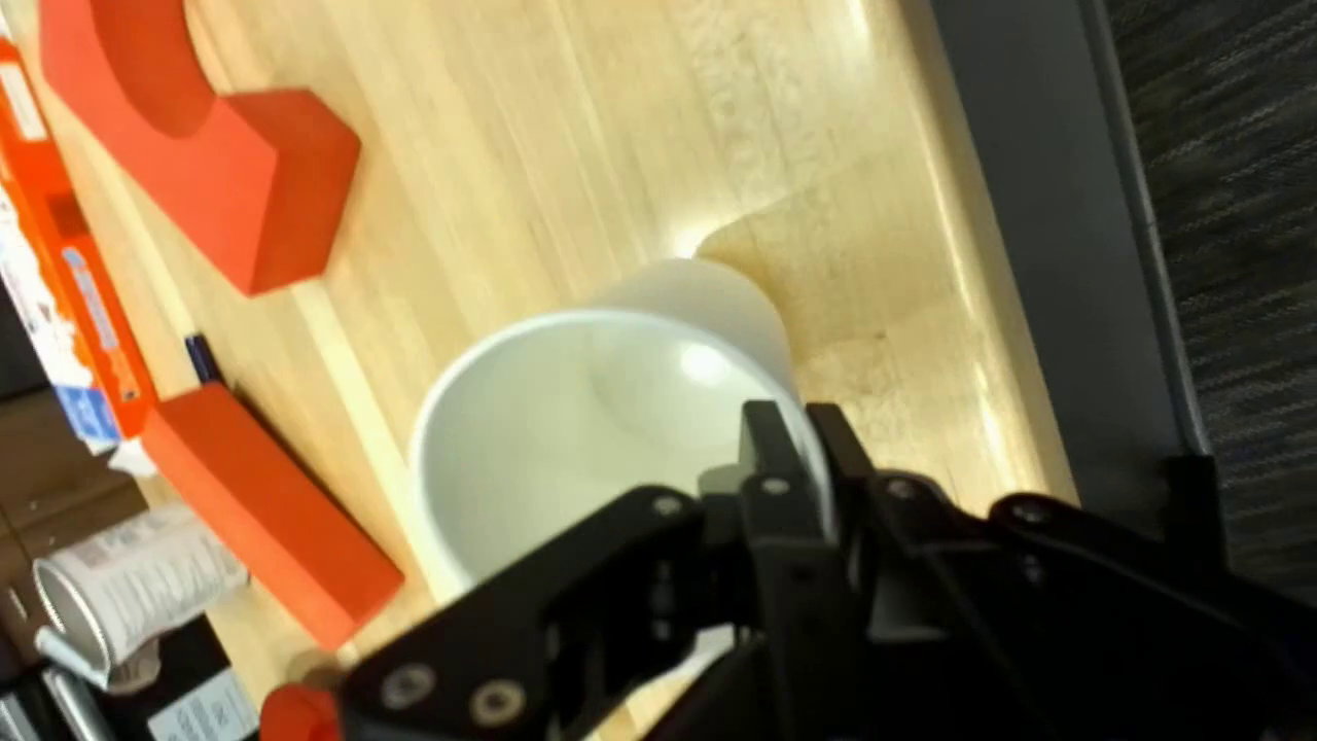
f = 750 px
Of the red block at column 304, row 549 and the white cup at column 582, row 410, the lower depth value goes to the white cup.
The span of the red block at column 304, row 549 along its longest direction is 15 centimetres.
